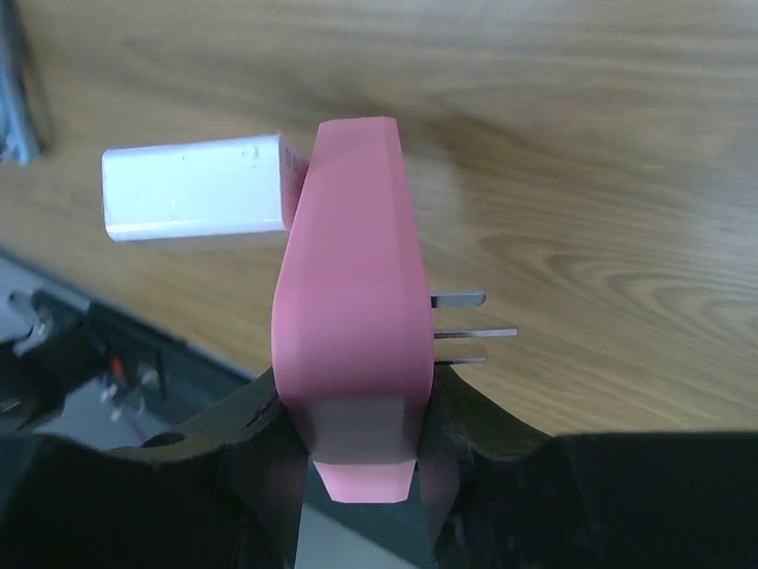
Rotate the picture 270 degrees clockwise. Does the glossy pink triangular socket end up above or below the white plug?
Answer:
Above
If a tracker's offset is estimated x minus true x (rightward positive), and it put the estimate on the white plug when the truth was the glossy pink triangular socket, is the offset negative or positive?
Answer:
Negative
